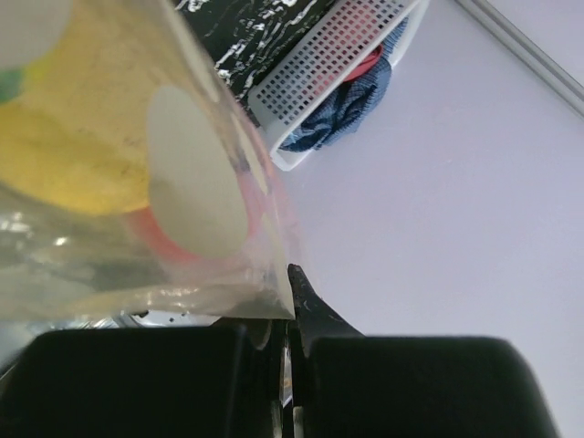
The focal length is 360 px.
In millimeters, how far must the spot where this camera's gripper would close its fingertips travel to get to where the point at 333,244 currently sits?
650

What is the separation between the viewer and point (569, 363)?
2.429ft

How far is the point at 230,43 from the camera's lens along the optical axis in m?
0.442

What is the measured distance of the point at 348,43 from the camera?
535 mm

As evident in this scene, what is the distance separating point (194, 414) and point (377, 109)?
2.645ft

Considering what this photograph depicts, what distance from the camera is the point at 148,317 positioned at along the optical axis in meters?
0.482

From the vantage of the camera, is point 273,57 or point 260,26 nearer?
point 260,26

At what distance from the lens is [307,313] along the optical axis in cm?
9.2

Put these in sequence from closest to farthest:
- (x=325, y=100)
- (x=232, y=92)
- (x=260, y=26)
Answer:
(x=260, y=26) < (x=232, y=92) < (x=325, y=100)

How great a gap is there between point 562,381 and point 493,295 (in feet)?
0.757

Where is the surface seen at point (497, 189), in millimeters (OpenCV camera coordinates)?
(431, -70, 744)

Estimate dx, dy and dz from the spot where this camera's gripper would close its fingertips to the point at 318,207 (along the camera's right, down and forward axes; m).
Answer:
(0.059, -0.052, 0.643)

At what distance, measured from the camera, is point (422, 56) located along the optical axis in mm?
752

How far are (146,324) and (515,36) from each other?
0.855 m

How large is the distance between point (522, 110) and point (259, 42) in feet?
1.890

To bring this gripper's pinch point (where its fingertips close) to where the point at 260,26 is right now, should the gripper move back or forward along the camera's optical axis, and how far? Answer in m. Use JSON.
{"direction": "forward", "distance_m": 0.312}

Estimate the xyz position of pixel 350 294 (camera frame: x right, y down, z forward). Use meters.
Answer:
(0.128, 0.160, 0.791)

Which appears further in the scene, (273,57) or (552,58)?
(552,58)

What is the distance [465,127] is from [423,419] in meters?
0.829

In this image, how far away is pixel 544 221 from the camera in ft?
2.409

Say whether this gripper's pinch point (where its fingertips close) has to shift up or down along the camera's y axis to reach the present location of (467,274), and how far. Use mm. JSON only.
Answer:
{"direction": "down", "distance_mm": 92}

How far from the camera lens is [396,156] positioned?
768mm

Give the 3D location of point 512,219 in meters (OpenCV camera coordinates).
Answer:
(0.461, -0.006, 0.742)

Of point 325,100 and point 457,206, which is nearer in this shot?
point 325,100

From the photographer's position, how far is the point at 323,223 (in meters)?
0.793

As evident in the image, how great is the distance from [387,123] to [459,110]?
15.1 cm

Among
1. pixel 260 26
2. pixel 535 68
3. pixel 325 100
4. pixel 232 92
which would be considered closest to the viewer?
pixel 260 26
